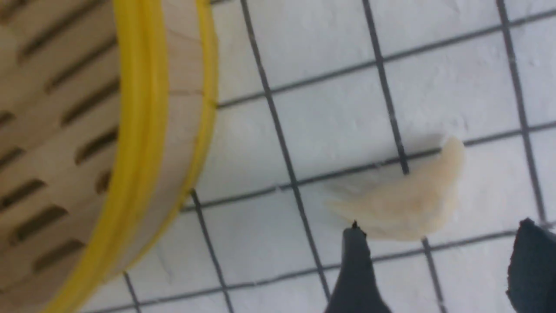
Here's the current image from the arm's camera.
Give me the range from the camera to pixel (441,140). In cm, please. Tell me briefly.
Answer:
Pixel (441,140) has a depth from the camera of 16.5 cm.
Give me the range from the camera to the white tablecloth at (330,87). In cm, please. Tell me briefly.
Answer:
The white tablecloth at (330,87) has a depth from the camera of 16.8 cm.
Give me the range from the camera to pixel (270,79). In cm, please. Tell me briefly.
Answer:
Pixel (270,79) has a depth from the camera of 17.2 cm.
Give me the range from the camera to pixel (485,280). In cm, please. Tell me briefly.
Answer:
Pixel (485,280) has a depth from the camera of 17.2 cm.
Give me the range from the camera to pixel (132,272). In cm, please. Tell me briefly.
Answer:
Pixel (132,272) has a depth from the camera of 20.1 cm.
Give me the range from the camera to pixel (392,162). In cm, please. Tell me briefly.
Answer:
Pixel (392,162) has a depth from the camera of 17.0 cm.
